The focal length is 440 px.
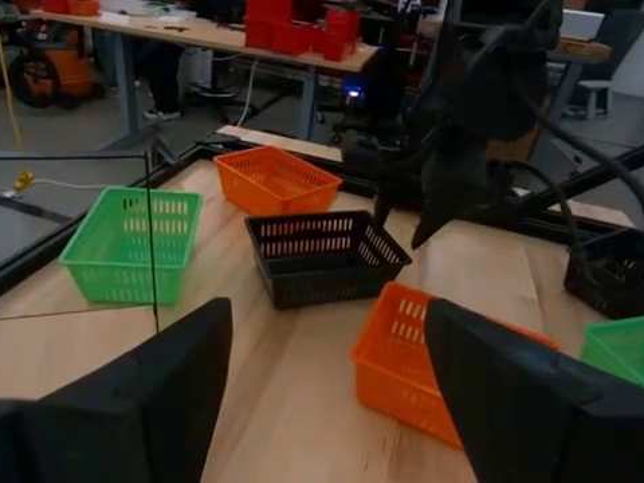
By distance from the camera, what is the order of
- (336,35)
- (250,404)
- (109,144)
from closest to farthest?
1. (250,404)
2. (336,35)
3. (109,144)

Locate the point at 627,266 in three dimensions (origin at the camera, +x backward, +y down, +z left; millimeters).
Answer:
(-619, 34, -419)

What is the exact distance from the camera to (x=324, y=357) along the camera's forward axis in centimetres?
39.7

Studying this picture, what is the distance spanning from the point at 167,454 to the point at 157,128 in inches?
135.61

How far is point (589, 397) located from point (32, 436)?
69 mm

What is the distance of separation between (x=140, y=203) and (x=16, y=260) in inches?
5.58

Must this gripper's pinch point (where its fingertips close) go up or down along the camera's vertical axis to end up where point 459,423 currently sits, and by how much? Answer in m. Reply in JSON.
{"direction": "down", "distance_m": 0.018}

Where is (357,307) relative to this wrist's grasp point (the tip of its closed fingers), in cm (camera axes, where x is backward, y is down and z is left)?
(-35.3, 5.0, -3.4)

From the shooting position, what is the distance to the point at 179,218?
0.516 m

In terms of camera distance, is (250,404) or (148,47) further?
(148,47)

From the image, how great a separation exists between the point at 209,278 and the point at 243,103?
10.934ft

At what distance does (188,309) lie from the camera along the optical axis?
1.385ft

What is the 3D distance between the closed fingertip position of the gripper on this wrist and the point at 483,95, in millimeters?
258

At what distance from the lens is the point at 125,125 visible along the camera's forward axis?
10.044ft

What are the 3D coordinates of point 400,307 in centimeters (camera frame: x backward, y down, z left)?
(-41.5, 6.3, -7.3)

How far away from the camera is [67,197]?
7.471 ft

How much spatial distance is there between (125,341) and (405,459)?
229mm

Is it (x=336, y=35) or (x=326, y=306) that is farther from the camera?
(x=336, y=35)

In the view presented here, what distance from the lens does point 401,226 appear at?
631 mm

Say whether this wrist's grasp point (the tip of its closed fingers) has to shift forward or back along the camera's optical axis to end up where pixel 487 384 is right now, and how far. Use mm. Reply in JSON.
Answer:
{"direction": "back", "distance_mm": 28}

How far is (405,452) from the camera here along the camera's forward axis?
0.330m

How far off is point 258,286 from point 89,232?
0.183m

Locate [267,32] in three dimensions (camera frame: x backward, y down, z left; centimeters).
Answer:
(-217.6, -105.0, 27.6)

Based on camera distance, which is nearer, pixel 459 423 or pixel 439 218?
pixel 459 423

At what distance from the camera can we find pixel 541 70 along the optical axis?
0.303m

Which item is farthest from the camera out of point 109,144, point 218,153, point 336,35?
point 109,144

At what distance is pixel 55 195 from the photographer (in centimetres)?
228.3
